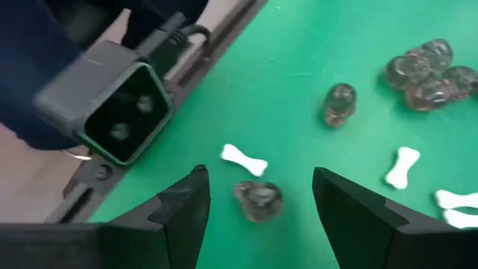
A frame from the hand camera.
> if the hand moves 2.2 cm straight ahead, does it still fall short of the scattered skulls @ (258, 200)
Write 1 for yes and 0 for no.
0
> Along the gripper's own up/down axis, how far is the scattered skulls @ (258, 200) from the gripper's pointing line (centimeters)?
In the tool frame, the up-or-down offset from the tool line to the scattered skulls @ (258, 200) is 2.0 cm down.
